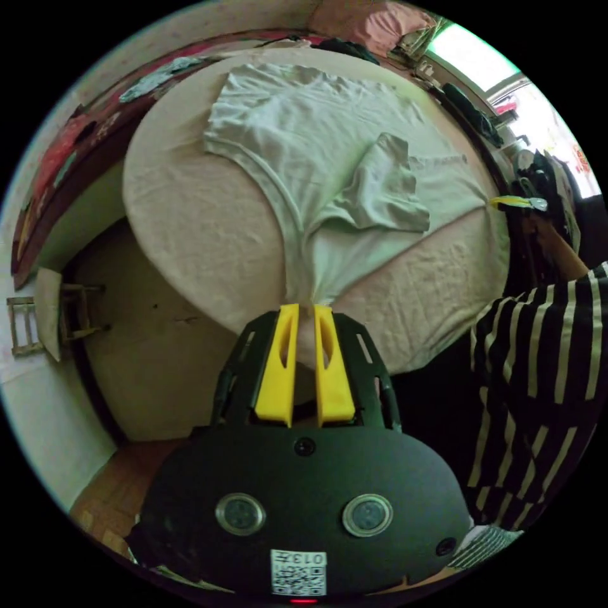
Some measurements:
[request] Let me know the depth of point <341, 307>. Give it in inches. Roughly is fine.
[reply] The camera is 7in from point <341, 307>.
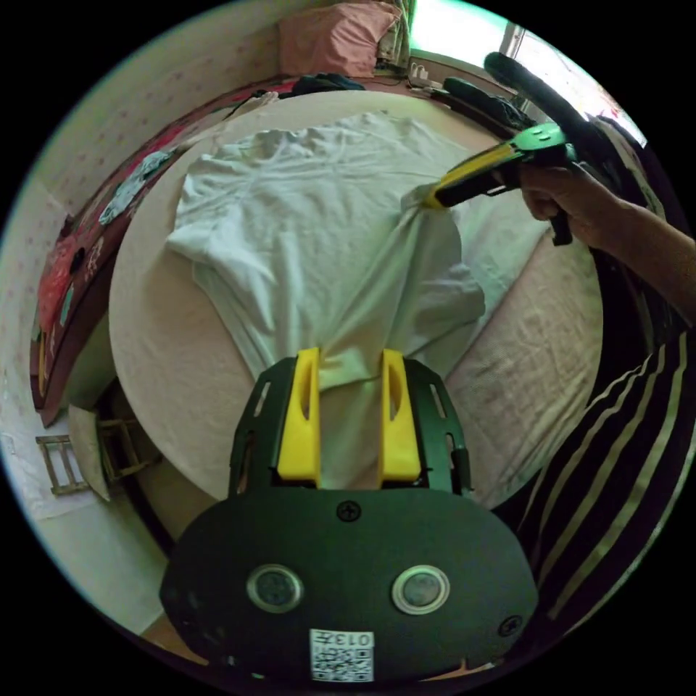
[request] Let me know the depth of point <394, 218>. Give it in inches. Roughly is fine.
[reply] The camera is 7in from point <394, 218>.
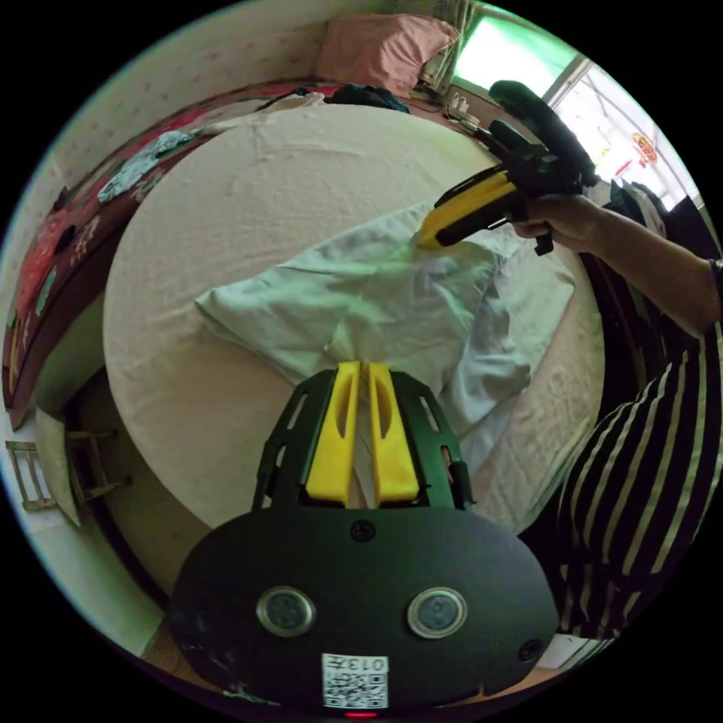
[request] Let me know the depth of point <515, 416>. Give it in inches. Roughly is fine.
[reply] The camera is 7in from point <515, 416>.
